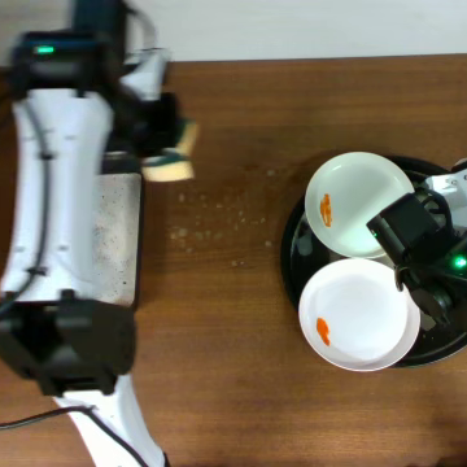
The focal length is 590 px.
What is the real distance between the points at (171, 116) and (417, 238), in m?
0.315
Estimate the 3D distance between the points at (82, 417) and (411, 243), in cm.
36.2
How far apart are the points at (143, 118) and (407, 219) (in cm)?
30.3
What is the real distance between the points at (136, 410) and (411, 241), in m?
0.338
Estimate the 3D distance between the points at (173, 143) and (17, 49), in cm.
19.3
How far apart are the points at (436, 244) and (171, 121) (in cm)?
33.1
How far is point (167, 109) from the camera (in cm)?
68.2
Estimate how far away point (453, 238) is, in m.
0.588
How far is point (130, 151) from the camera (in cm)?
68.1
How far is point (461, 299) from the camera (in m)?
0.509
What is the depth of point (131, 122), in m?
0.626
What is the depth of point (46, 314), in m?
0.533
